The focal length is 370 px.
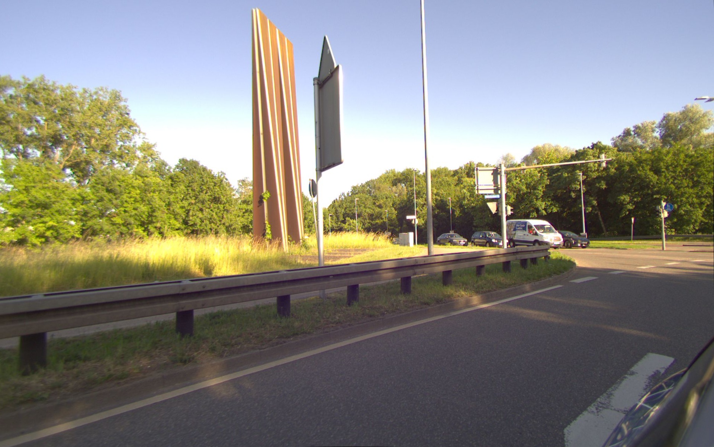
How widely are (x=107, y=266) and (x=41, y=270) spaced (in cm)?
133

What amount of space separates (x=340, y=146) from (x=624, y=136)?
74.5 m

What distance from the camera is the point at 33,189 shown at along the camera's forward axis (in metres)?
39.9

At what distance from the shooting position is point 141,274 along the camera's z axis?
944 centimetres

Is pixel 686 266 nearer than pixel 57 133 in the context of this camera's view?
Yes

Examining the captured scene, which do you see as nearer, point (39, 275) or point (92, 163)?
point (39, 275)

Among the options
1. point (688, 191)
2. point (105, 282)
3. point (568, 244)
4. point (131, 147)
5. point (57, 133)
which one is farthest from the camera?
point (131, 147)

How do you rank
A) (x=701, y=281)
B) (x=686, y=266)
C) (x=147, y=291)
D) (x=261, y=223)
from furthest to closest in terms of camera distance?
1. (x=261, y=223)
2. (x=686, y=266)
3. (x=701, y=281)
4. (x=147, y=291)

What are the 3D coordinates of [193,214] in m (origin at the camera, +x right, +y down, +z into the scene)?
(-30.24, -0.90, 70.28)

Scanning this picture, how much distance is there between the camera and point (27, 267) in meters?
8.75

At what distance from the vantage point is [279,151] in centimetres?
1910

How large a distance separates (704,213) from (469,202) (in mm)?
28797

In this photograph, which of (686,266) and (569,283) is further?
(686,266)

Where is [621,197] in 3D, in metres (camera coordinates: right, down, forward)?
(33.91, -2.62, 46.48)

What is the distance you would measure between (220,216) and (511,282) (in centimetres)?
5807

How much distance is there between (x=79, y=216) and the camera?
5041 centimetres

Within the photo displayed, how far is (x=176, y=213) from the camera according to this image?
53.8 metres

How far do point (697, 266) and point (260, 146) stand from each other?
737 inches

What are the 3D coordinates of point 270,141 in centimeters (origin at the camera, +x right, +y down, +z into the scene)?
(-412, -375, 1855)

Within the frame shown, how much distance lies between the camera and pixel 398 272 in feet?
20.6

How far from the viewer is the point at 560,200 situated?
181 ft

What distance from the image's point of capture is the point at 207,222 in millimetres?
57893

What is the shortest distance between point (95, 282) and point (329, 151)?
256 inches
